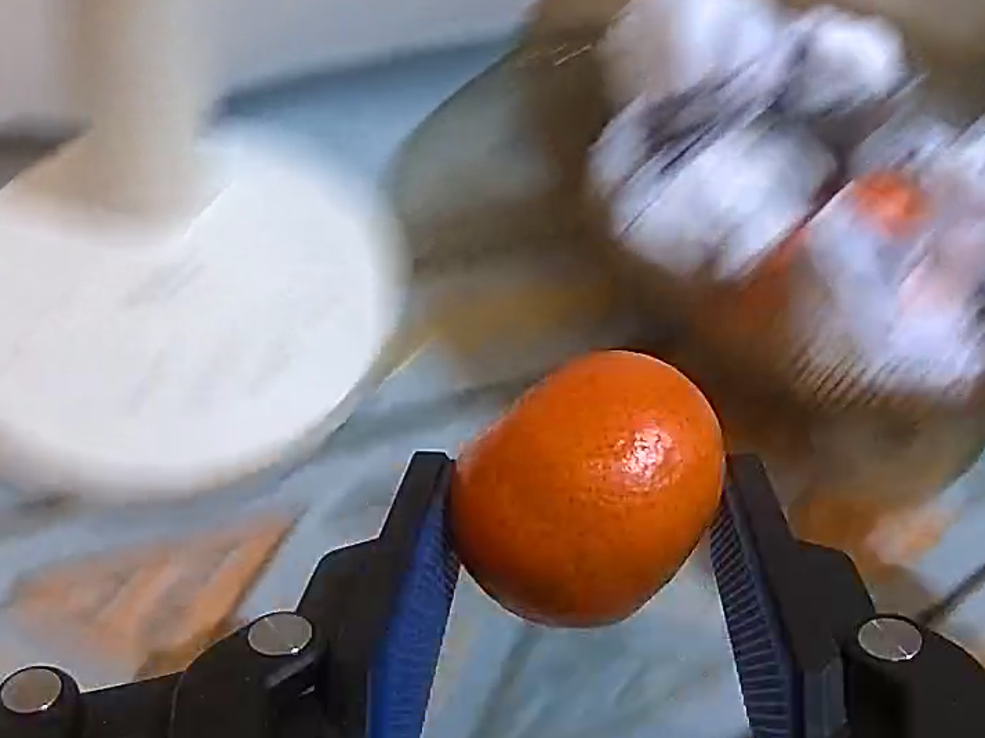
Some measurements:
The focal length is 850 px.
<question>Is the breadth of the orange seen at (585, 497) smaller than 0.023 m?
(A) Yes (B) No</question>
<answer>B</answer>
